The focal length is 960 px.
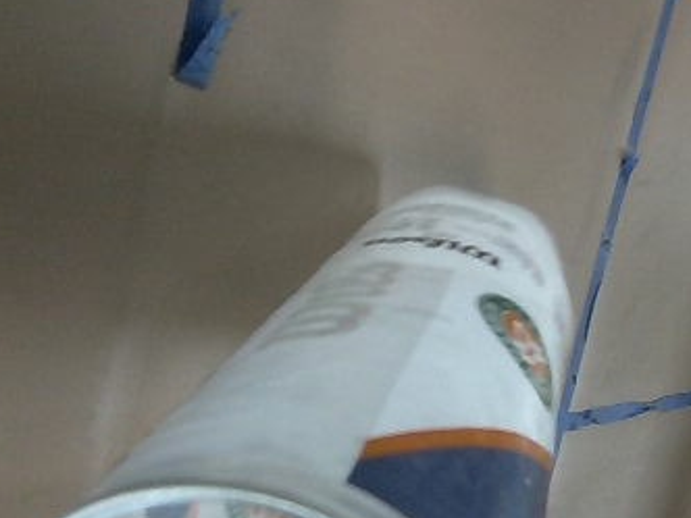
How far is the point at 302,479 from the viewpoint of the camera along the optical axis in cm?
13.4

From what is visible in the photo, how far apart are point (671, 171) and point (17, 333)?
1.098ft

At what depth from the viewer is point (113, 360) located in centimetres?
26.8

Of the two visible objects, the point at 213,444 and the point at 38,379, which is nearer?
the point at 213,444

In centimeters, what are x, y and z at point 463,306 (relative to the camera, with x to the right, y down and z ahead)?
(2.4, 1.0, 19.1)

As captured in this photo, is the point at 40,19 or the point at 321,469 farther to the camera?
the point at 40,19

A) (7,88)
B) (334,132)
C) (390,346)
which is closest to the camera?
(390,346)

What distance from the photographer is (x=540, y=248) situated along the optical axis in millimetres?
255

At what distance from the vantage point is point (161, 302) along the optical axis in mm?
273

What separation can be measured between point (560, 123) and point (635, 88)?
5.9cm

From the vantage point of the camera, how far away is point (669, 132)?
45.5 cm

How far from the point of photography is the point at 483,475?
0.484 ft

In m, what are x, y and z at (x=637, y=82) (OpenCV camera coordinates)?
(0.131, -0.079, 0.422)

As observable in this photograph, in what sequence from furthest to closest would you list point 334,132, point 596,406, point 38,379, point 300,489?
point 596,406 → point 334,132 → point 38,379 → point 300,489

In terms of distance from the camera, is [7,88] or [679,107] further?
[679,107]

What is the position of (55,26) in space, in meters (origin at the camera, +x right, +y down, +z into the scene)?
(-0.066, -0.054, 0.230)

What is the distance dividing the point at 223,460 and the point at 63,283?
0.125 meters

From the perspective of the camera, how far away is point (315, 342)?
0.566 feet

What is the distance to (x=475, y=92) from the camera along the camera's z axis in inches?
13.54

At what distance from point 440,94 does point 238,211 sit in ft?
0.296

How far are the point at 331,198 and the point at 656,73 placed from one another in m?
0.203

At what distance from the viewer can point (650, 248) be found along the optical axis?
1.560 ft

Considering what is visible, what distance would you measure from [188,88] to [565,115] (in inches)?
7.22
